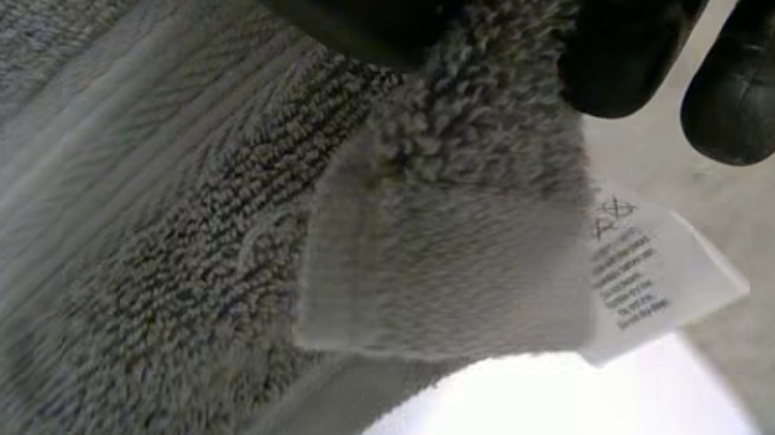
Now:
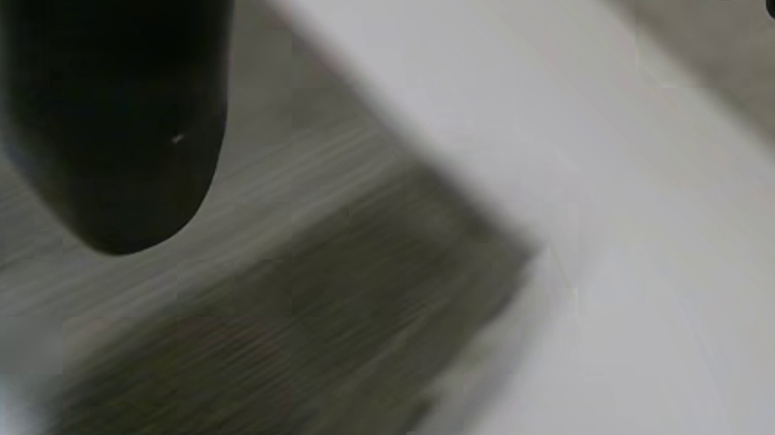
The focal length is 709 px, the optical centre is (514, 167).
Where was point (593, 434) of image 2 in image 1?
out of view
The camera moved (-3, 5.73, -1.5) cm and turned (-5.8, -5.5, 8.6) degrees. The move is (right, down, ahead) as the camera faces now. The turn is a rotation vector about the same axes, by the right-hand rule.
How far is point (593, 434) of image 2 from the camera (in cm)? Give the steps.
In image 1: out of view, so can't triangulate
Estimated depth: about 29.8 cm
